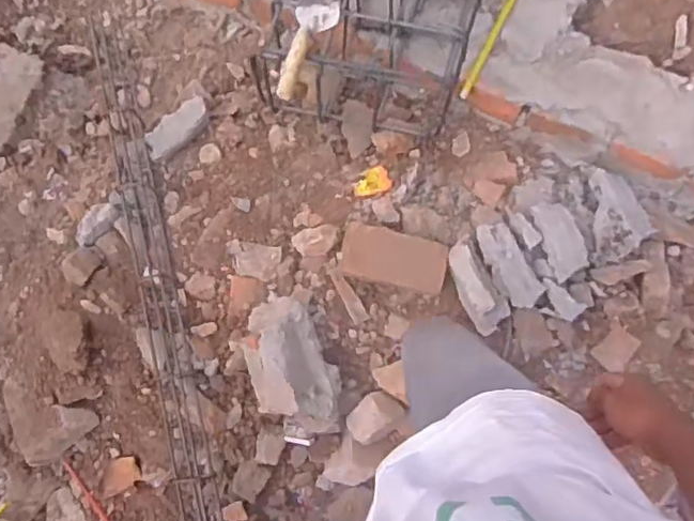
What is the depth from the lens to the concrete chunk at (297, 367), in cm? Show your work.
Edges: (273, 297), (312, 436)
True size across the view ≈ 30.2 cm
Apparent size = √((312 − 273)² + (436 − 297)²) = 144 px
Focal length ≈ 610 px
Depth = focal length × true size / apparent size = 610 × 30.2 / 144 = 127.9 cm
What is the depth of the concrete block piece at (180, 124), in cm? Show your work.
Edges: (149, 150), (206, 107)
True size across the view ≈ 15.8 cm
Apparent size = √((206 − 149)² + (150 − 107)²) = 71 px
Depth = focal length × true size / apparent size = 610 × 15.8 / 71 = 135.7 cm
